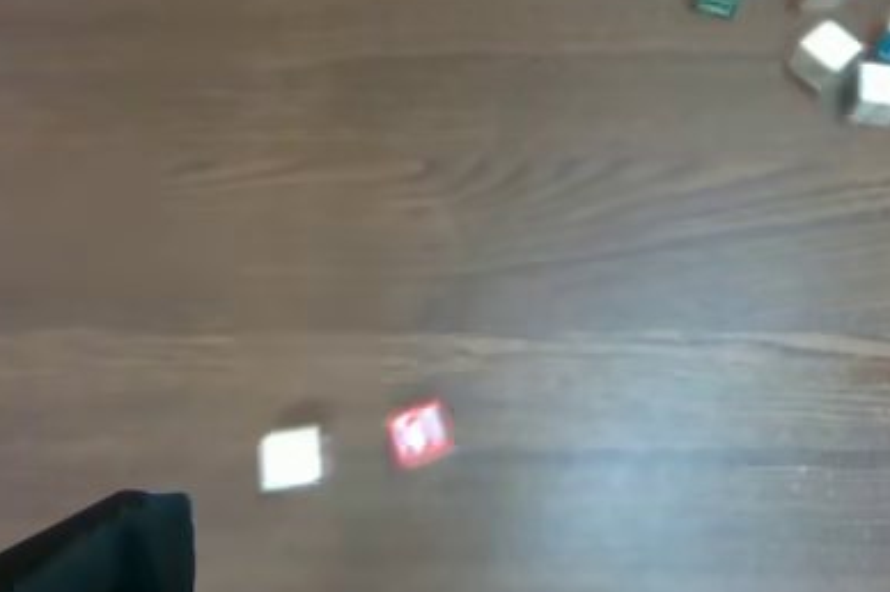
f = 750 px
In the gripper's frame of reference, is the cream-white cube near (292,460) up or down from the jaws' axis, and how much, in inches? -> 7.9 inches down
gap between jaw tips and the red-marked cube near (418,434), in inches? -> roughly 13.0 inches
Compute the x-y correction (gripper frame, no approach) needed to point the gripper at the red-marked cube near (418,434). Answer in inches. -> 2.4 inches left and 7.5 inches down
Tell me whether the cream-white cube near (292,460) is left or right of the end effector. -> left
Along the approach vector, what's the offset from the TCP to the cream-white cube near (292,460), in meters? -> roughly 0.252 meters
